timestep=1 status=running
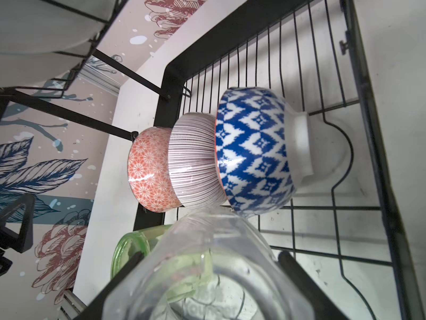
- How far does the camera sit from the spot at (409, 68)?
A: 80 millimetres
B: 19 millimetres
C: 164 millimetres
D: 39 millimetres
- C: 164 millimetres
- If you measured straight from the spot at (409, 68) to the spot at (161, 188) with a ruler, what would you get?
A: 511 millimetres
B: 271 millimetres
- B: 271 millimetres
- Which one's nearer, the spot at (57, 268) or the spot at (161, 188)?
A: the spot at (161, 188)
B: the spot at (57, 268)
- A: the spot at (161, 188)
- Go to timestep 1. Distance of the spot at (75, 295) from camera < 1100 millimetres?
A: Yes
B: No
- A: Yes
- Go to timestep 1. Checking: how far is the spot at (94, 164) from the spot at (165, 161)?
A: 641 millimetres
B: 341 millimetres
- A: 641 millimetres
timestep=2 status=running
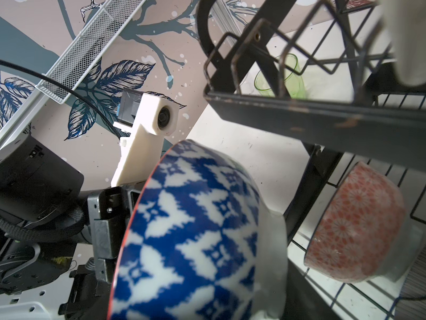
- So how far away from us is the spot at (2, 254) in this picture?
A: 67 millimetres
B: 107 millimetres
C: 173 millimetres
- C: 173 millimetres
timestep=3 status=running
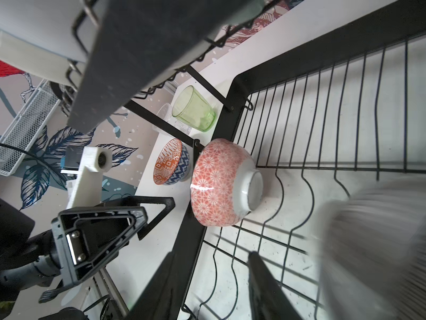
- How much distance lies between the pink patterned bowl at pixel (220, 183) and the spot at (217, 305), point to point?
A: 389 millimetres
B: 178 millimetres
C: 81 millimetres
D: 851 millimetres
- B: 178 millimetres
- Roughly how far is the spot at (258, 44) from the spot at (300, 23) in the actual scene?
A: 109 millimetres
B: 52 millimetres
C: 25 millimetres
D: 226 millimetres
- A: 109 millimetres
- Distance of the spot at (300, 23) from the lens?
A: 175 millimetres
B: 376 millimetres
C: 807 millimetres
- B: 376 millimetres
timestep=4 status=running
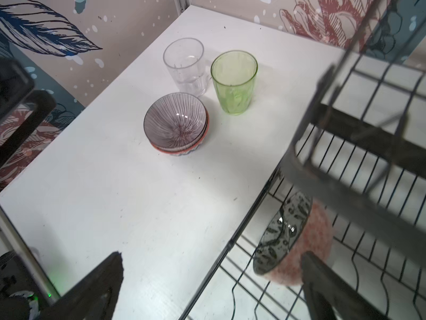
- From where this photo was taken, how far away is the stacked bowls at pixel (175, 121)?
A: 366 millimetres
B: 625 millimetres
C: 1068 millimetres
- A: 366 millimetres
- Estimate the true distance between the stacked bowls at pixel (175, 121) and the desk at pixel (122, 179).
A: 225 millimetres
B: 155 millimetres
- B: 155 millimetres
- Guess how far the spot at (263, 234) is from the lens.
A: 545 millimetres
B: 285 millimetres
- B: 285 millimetres
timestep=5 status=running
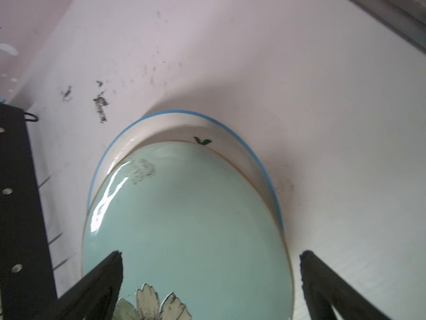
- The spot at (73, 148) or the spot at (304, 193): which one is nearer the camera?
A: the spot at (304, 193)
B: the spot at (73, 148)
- A: the spot at (304, 193)
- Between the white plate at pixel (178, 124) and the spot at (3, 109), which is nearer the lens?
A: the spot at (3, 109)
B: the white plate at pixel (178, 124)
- B: the white plate at pixel (178, 124)
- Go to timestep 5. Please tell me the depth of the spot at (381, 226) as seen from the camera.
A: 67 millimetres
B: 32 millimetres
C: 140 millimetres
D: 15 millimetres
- C: 140 millimetres
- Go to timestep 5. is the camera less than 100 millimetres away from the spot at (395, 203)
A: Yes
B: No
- B: No
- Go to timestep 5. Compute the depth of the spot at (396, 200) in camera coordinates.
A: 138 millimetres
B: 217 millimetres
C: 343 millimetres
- A: 138 millimetres
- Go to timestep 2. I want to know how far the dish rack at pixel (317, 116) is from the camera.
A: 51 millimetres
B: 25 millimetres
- A: 51 millimetres
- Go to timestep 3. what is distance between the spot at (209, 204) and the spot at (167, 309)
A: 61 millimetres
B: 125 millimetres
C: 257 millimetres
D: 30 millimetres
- B: 125 millimetres
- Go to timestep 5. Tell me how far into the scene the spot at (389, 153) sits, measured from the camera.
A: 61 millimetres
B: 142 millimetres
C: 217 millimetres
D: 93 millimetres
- B: 142 millimetres
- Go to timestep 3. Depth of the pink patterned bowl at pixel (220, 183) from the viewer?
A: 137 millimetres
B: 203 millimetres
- B: 203 millimetres
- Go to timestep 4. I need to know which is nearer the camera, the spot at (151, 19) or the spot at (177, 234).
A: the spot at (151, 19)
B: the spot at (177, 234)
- B: the spot at (177, 234)
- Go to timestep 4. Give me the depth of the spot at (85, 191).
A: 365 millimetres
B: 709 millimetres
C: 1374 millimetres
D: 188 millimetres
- A: 365 millimetres
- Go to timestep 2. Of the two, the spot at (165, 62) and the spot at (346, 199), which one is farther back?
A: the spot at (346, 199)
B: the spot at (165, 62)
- B: the spot at (165, 62)
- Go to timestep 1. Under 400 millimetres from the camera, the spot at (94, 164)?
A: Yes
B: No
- B: No
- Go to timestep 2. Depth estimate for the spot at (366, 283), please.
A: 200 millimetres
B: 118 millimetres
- A: 200 millimetres
